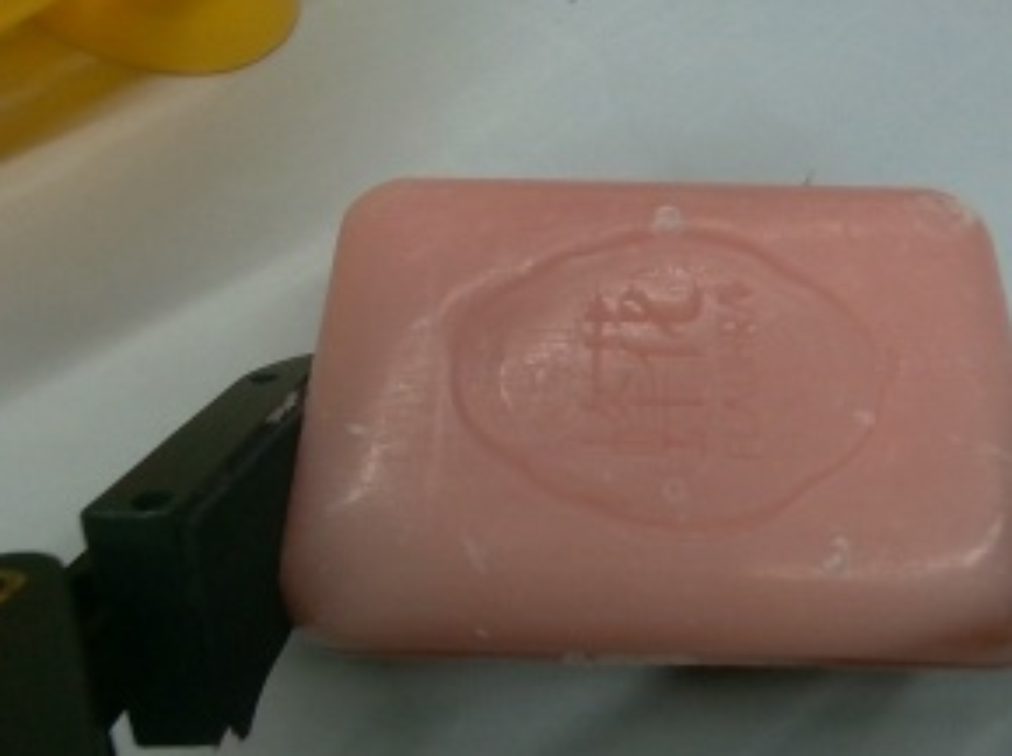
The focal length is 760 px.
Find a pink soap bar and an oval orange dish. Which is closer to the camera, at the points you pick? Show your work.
Pink soap bar: pixel (667, 453), depth ≈ 6.6 cm
Oval orange dish: pixel (169, 1), depth ≈ 11.6 cm
Comparison: 6.6 < 11.6
Closer to the camera: pink soap bar
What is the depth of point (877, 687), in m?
0.091
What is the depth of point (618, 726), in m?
0.090
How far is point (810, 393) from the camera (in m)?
0.069
